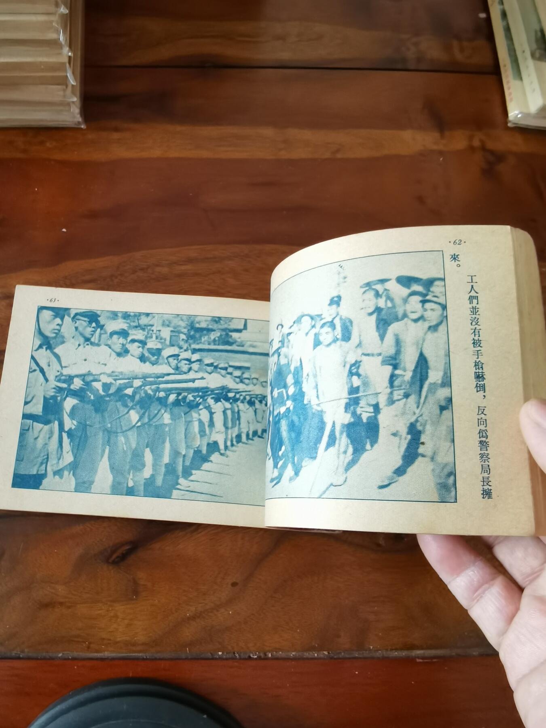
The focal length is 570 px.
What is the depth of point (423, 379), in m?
0.186
